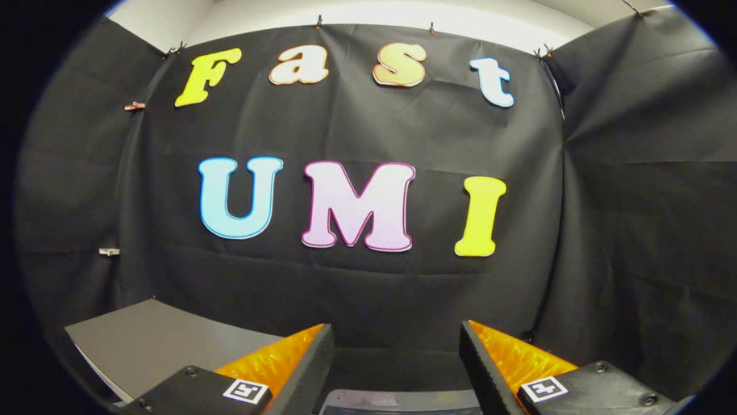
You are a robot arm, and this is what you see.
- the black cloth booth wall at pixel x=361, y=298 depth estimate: 70 cm
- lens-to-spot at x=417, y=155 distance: 71 cm
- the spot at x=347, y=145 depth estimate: 69 cm
